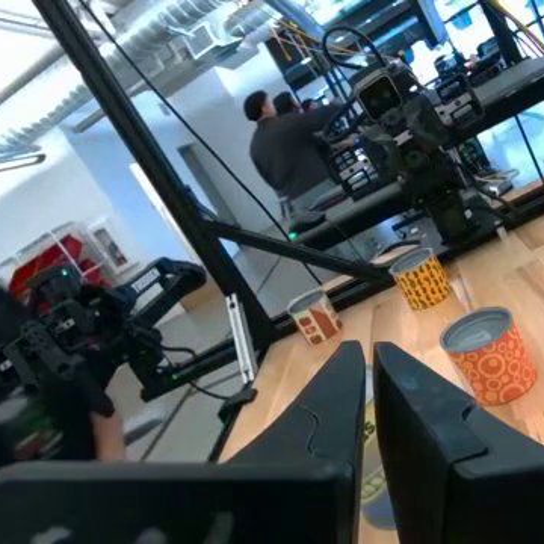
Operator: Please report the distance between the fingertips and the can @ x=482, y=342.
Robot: 32 cm
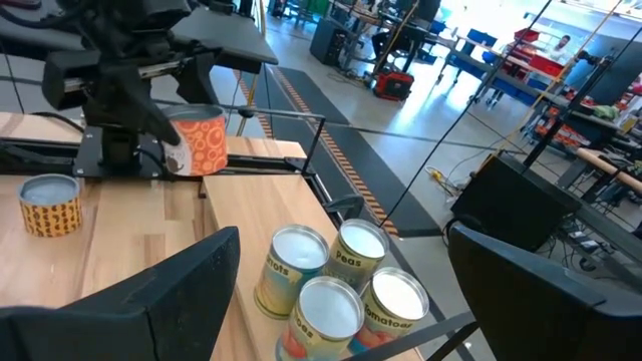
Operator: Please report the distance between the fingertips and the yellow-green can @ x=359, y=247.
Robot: 31 cm
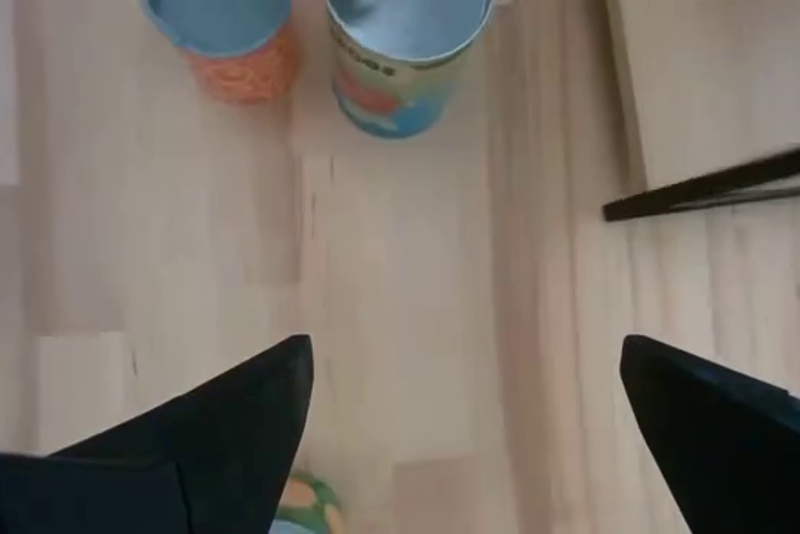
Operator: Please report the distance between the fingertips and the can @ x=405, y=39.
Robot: 13 cm
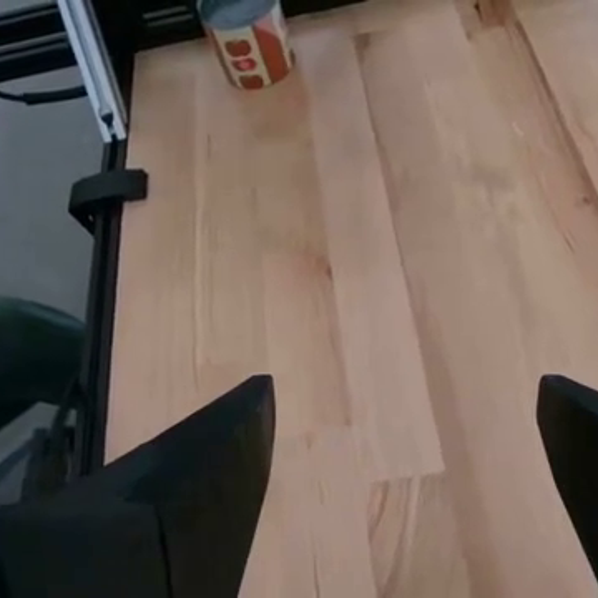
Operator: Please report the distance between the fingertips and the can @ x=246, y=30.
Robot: 39 cm
